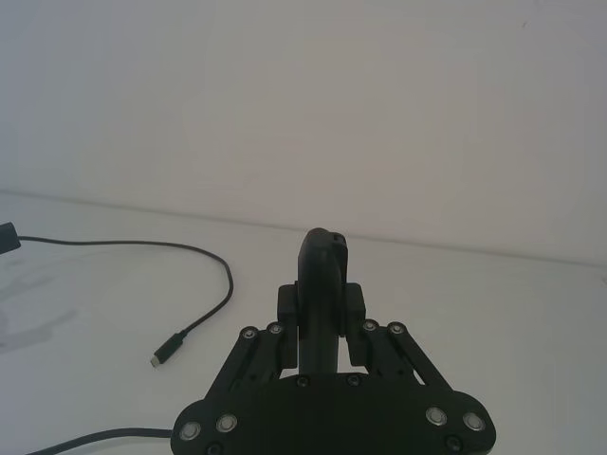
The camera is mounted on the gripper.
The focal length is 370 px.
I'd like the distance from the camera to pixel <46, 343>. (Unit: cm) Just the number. 35
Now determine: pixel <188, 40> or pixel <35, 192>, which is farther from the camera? pixel <35, 192>
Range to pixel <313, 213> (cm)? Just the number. 59
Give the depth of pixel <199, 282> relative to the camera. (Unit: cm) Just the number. 44
